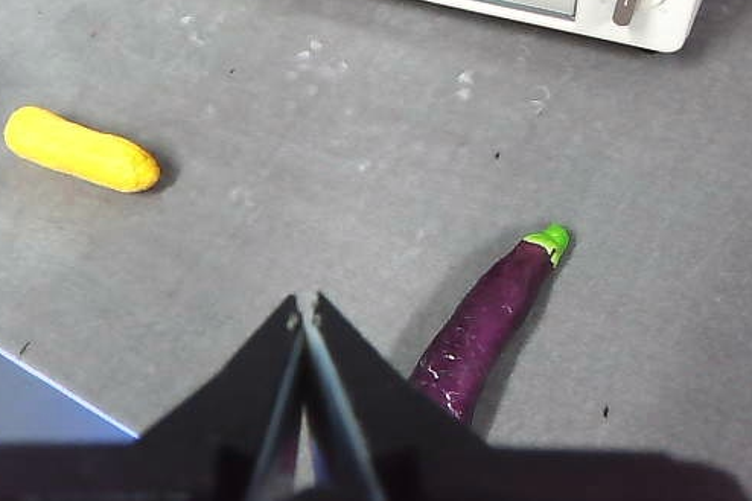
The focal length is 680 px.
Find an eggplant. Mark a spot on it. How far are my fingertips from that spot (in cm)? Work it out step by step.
Where the fingertips would meet: pixel (305, 311), depth ≈ 13.4 cm
Eggplant: pixel (487, 325), depth ≈ 35.3 cm
Forward = object depth - fingertip depth = 35.3 - 13.4 = 21.9 cm
Right of the fingertips ≈ 9.3 cm
Down from the fingertips ≈ 4.9 cm
Distance = √(forward² + right² + down²) = √(21.9² + 9.3² + 4.9²) = 24.3 cm
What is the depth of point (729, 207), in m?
0.389
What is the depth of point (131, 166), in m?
0.471
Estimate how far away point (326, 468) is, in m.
0.104
